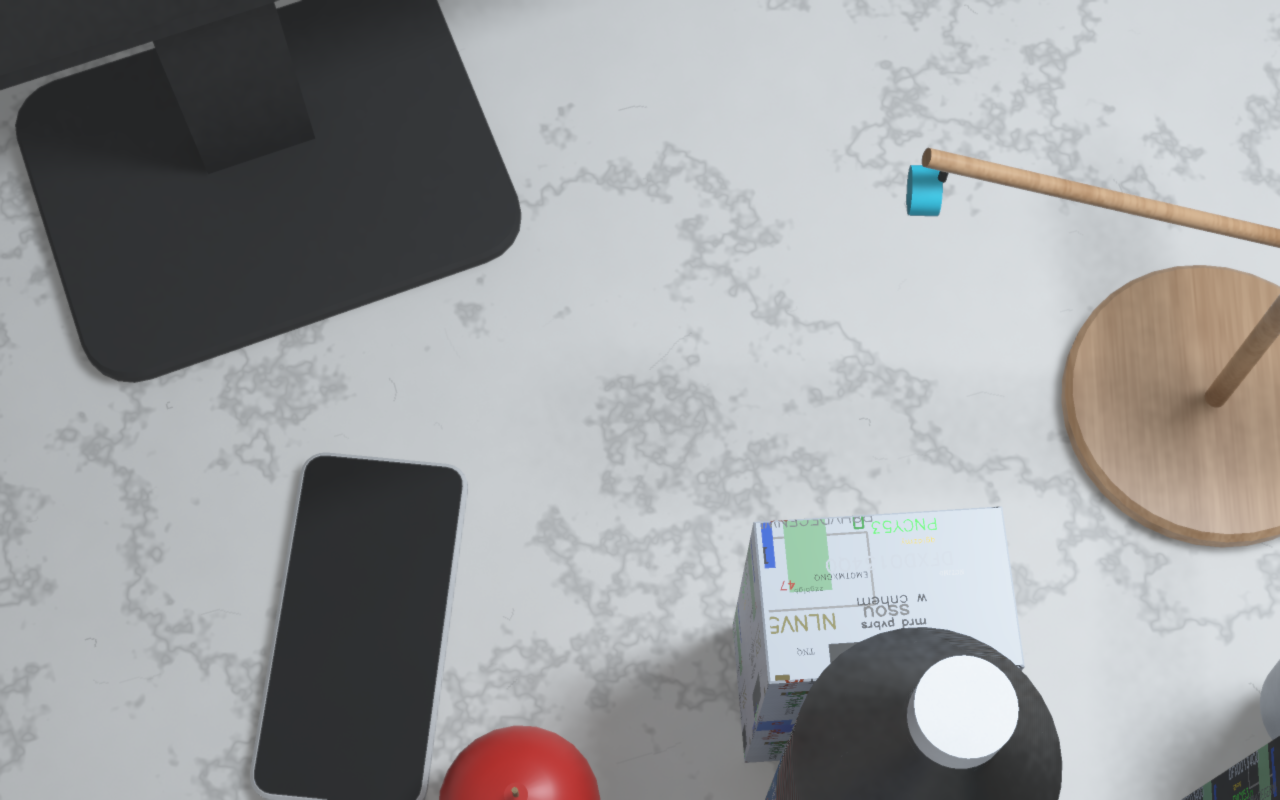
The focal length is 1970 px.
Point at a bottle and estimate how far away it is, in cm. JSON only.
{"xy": [921, 726], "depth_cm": 56.8}
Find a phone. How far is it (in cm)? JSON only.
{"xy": [361, 631], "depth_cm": 88.7}
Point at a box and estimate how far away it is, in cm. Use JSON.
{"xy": [859, 597], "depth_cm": 74.1}
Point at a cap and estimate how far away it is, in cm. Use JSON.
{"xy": [923, 192], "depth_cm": 72.5}
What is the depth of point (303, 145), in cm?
97.3
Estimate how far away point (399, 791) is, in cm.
86.1
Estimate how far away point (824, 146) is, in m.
0.99
